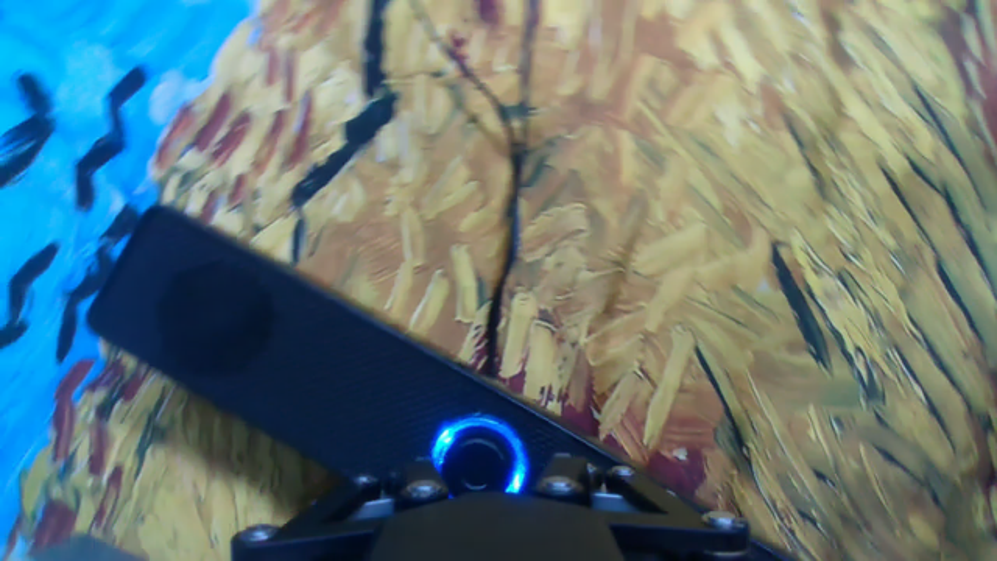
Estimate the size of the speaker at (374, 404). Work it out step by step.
Physical size ≈ 17.0 cm
Opposite edges: (118, 261), (522, 487)
Apparent size = √((522 - 118)² + (487 - 261)²) = 463 px
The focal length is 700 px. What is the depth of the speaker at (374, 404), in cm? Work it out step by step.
Distance = focal length · physical size / apparent size = 700 · 17.0 / 463 = 25.7 cm
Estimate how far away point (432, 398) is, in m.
0.263
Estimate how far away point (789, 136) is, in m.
0.338
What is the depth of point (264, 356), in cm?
26.0
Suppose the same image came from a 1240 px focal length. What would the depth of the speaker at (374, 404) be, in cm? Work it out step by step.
Distance = focal length · physical size / apparent size = 1240 · 17.0 / 463 = 45.5 cm
